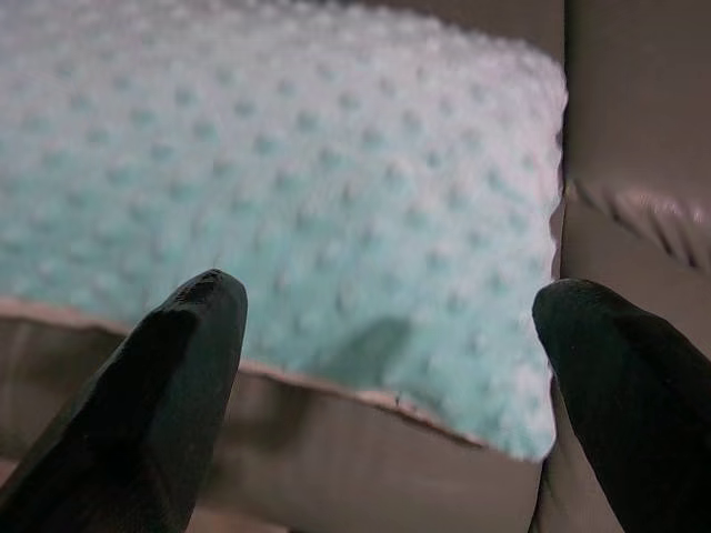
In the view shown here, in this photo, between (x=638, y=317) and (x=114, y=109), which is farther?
(x=114, y=109)

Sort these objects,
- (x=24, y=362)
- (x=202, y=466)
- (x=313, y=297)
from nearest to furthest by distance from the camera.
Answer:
1. (x=202, y=466)
2. (x=313, y=297)
3. (x=24, y=362)

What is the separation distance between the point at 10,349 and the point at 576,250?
0.38 meters

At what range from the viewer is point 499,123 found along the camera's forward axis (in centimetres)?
20.3

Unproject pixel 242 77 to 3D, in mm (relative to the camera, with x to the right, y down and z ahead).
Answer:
(-51, -83, 198)

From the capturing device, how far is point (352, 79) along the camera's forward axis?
7.90 inches

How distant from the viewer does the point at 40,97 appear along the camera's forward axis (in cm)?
19.6

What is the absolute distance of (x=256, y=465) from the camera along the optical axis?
0.28 meters

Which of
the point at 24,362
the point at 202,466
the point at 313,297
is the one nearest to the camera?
the point at 202,466

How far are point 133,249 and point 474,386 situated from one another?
0.15 m

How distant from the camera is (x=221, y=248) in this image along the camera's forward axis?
0.18m

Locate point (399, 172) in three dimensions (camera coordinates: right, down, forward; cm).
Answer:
(1.7, -3.8, 18.6)

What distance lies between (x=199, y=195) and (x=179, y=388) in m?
0.13

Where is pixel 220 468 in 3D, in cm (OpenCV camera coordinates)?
(-8.5, 12.6, 27.7)

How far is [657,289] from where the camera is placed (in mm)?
328

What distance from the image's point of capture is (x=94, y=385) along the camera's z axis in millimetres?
64

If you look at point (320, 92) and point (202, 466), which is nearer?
point (202, 466)

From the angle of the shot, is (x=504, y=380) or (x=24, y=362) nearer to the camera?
(x=504, y=380)

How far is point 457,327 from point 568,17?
0.40 meters

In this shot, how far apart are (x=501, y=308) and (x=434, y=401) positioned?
0.161 ft

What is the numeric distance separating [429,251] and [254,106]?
0.10 m

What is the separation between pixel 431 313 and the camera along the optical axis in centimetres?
18.3

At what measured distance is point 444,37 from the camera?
218 millimetres
